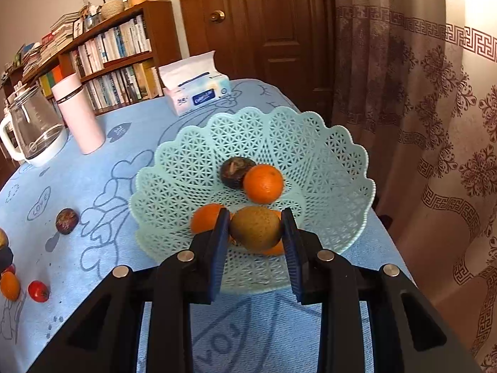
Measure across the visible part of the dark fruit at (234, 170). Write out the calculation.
Real size ≈ 3.5 cm
Edges: (226, 185), (243, 157)
Size in pixels = √((243 − 226)² + (185 − 157)²) = 33 px
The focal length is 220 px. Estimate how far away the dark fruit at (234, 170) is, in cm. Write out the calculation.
Distance = focal length × real size / size in pixels = 220 × 3.5 / 33 = 23.3 cm
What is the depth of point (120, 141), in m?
0.364
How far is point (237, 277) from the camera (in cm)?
13.2
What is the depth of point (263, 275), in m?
0.132
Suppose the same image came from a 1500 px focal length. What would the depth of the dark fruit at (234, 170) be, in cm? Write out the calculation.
Distance = focal length × real size / size in pixels = 1500 × 3.5 / 33 = 159.1 cm
